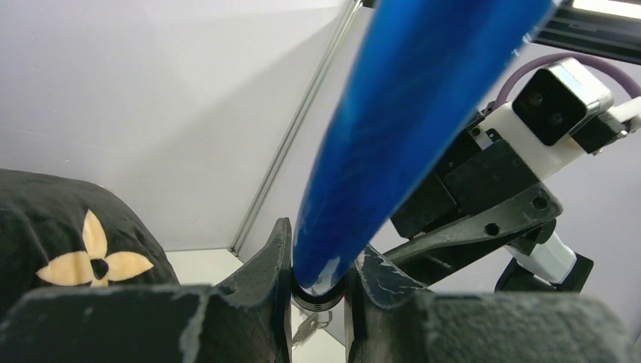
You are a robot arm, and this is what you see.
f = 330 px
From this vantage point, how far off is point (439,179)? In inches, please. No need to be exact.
9
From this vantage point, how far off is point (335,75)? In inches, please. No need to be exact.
43
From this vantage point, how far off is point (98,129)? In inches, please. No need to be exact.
25
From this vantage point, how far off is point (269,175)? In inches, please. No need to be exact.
44
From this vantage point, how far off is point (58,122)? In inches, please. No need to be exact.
23
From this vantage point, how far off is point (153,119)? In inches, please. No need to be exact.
28
